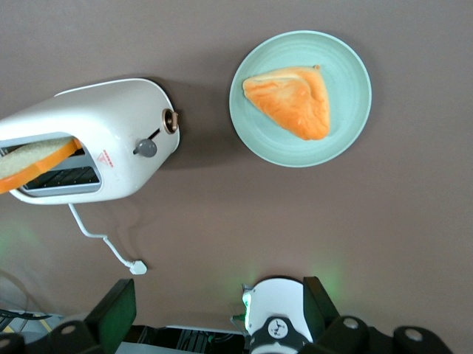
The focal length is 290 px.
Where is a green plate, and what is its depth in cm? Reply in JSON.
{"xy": [354, 110], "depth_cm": 41.1}
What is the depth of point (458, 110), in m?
0.40
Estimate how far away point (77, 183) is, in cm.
39.9
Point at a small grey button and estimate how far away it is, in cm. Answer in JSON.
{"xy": [146, 149], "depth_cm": 34.6}
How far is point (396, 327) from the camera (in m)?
0.66
